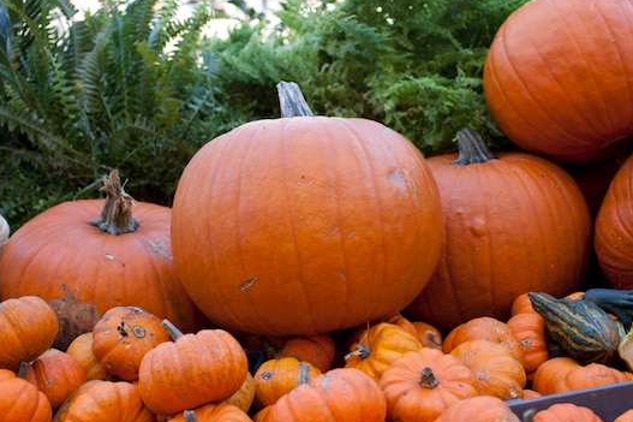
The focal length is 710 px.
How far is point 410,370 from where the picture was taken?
6.02ft

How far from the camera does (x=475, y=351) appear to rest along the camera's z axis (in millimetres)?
2083

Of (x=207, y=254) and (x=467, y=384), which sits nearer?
(x=467, y=384)

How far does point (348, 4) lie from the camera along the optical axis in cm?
317

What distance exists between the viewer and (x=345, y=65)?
330 centimetres

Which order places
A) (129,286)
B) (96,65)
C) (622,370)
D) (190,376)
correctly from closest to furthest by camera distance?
(190,376) < (622,370) < (129,286) < (96,65)

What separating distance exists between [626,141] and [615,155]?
136 millimetres

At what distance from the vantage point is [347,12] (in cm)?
319

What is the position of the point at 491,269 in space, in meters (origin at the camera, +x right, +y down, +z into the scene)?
(0.66, 0.22, 2.68)

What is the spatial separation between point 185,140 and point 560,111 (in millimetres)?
1648

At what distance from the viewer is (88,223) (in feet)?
9.24

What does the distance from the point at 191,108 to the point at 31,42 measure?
0.85 meters

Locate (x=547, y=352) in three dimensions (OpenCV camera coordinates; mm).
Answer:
(742, 456, 2286)

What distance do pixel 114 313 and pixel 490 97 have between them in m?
1.69

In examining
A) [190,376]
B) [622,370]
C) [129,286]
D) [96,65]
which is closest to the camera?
[190,376]

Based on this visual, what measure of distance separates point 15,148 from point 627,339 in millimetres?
2731

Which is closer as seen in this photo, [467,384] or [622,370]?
[467,384]

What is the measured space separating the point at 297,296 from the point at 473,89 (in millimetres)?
1403

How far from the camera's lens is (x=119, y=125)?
3153mm

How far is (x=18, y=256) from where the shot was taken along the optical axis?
264 centimetres

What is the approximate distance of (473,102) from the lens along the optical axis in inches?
114

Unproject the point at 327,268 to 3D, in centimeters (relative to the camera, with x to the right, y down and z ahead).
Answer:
(3, 18, 218)

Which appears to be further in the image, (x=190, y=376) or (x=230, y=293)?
(x=230, y=293)
